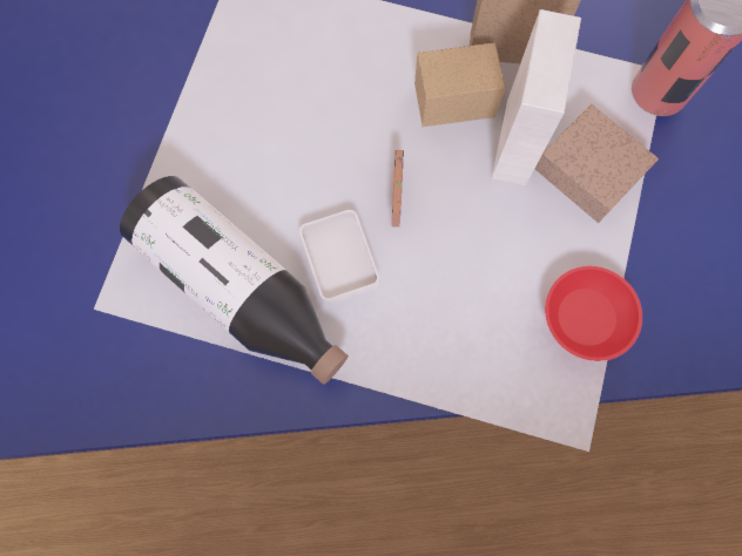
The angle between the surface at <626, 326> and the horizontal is 52°.
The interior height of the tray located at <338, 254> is 0.011 m.
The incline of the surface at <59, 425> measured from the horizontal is 0°.
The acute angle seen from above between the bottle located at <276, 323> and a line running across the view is 41°.
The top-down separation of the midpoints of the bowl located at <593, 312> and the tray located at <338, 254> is 0.219 m.
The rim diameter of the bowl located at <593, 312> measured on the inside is 0.075 m.
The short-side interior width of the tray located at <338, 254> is 0.048 m.
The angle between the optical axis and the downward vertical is 15°.
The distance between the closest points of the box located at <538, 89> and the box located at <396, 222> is 0.081 m.
